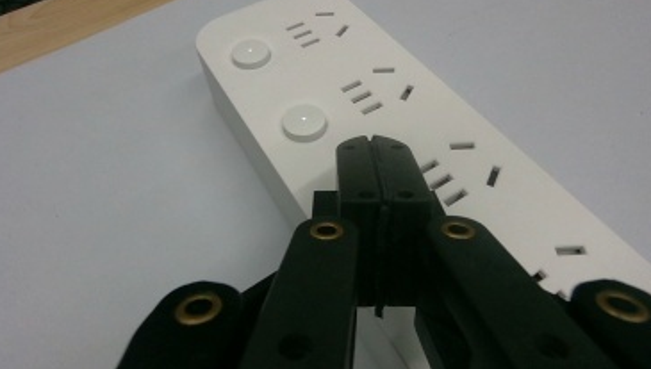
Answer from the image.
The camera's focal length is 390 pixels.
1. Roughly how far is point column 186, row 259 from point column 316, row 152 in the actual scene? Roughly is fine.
Roughly 6 centimetres
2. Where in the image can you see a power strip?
column 395, row 109
